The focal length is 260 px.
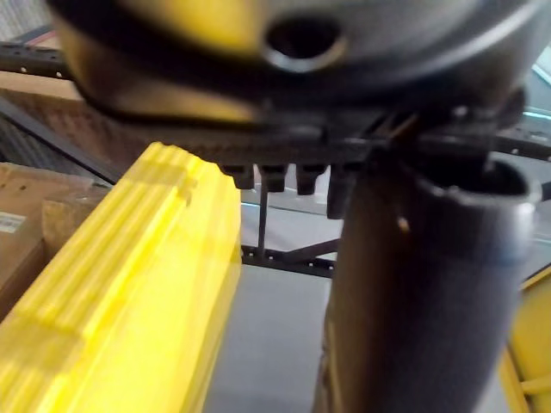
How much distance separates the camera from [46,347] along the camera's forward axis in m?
0.130

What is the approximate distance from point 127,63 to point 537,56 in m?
0.071

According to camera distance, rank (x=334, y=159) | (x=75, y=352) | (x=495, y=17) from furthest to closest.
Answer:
(x=75, y=352), (x=334, y=159), (x=495, y=17)

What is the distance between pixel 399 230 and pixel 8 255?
0.502 metres

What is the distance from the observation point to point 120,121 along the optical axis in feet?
0.170

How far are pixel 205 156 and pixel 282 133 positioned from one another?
1.06 inches

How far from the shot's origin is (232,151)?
63 millimetres

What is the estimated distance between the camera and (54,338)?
133 mm

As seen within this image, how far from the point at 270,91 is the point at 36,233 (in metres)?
0.481

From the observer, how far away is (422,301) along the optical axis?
0.150 feet

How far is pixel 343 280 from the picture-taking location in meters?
0.062

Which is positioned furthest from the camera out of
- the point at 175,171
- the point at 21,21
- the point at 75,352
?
the point at 21,21

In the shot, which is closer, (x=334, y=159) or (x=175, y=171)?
(x=334, y=159)

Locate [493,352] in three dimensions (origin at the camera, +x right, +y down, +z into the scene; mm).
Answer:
(38, 23, 47)

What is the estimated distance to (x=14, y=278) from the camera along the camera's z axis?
33.1 cm

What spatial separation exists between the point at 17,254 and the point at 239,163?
1.471 ft

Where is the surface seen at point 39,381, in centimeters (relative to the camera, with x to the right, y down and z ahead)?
(-11.9, 7.4, 12.1)

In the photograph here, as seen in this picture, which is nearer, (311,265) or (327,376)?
(327,376)

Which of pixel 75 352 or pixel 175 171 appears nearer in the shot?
pixel 75 352

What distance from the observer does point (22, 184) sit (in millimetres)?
416

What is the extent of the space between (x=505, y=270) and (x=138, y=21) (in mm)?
70

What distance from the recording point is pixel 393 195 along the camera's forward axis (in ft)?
0.155

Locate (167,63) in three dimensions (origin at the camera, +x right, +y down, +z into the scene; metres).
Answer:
(-0.021, -0.028, 0.044)
